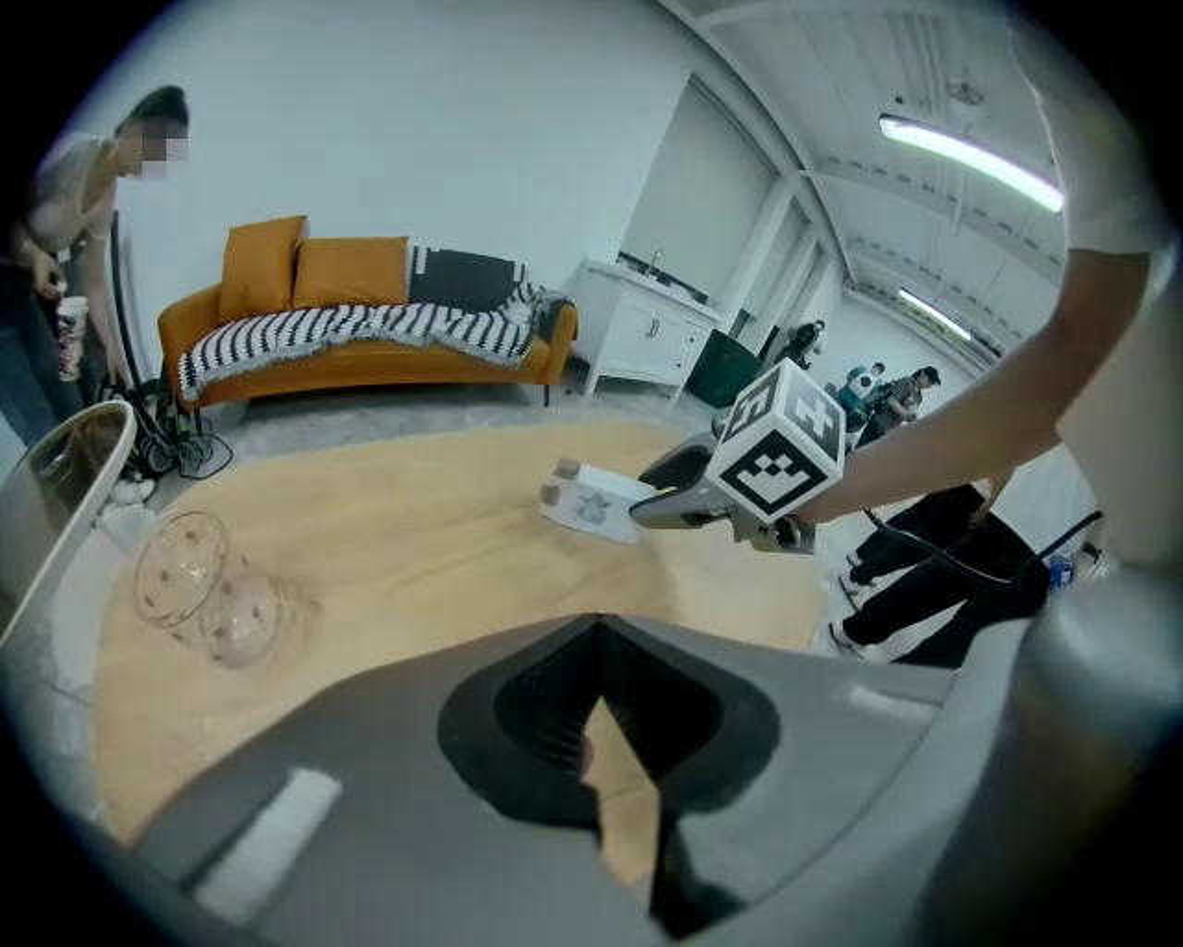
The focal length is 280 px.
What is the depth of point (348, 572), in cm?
19.2
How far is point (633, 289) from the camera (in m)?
1.40
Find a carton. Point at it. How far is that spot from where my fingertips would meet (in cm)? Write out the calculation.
Where the fingertips would meet: pixel (615, 607), depth ≈ 11.0 cm
Carton: pixel (594, 498), depth ≈ 29.2 cm
Ahead = object depth - fingertip depth = 29.2 - 11.0 = 18.2 cm
Right of the fingertips ≈ -1.0 cm
Down from the fingertips ≈ -3.3 cm
Straight-line distance = √(ahead² + right² + down²) = √(18.2² + (-1.0)² + (-3.3)²) = 18.5 cm
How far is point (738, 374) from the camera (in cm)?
237.4
